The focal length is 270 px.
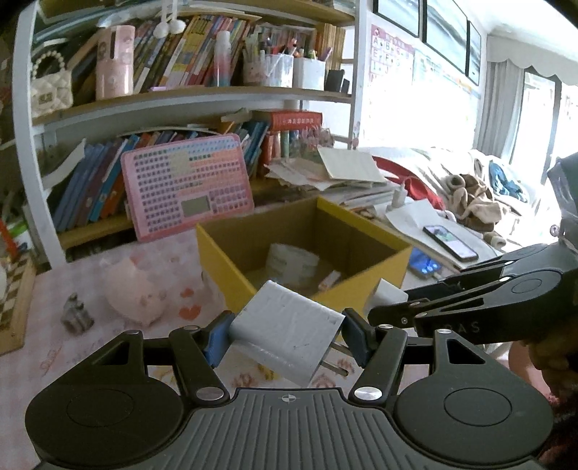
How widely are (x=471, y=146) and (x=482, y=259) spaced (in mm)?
2782

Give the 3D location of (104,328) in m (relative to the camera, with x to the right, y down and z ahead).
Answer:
(-0.283, 0.119, 0.328)

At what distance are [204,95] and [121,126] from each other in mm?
282

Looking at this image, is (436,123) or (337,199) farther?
(436,123)

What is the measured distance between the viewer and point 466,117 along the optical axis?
2085mm

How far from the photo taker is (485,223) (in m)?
1.387

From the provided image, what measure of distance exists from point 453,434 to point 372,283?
28.6cm

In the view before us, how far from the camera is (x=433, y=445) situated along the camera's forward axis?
0.038 m

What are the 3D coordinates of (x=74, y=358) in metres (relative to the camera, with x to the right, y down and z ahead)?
(-0.308, 0.154, 0.269)

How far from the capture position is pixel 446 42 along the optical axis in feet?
4.584

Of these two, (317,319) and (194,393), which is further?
(317,319)

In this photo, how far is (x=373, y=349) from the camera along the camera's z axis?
0.310ft

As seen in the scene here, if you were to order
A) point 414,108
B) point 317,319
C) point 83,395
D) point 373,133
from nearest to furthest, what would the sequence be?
point 83,395
point 317,319
point 373,133
point 414,108

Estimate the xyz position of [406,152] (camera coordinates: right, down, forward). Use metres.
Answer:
(0.666, -0.558, 1.365)

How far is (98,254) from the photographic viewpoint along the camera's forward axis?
49.0cm

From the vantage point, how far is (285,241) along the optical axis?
489 millimetres

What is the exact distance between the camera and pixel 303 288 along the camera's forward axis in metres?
0.425

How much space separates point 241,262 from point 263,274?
0.147 feet

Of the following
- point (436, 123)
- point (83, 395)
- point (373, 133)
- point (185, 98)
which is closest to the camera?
point (83, 395)

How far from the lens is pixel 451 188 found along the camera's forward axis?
4.930 ft

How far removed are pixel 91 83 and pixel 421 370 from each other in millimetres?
795

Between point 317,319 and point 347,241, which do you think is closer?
point 317,319

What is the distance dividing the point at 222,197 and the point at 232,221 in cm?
26.7
